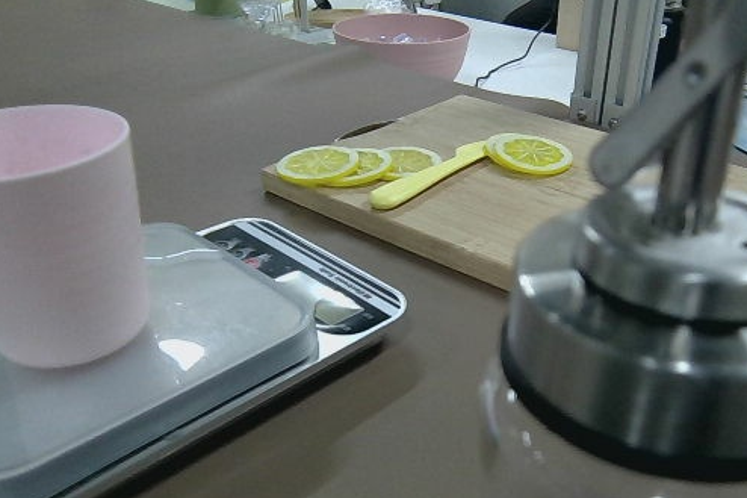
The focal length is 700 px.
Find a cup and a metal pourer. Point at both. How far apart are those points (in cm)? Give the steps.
Cup: at (68, 235), depth ≈ 24.1 cm
Metal pourer: at (685, 338), depth ≈ 9.1 cm
Offset in the image plane ≈ 17.1 cm
Depth offset = 24.1 - 9.1 = 15.0 cm
Distance = √(offset in the image plane² + depth offset²) = √(17.1² + 15.0²) = 22.7 cm
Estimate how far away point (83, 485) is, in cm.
24.9
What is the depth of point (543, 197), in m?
0.47
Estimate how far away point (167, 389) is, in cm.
26.9
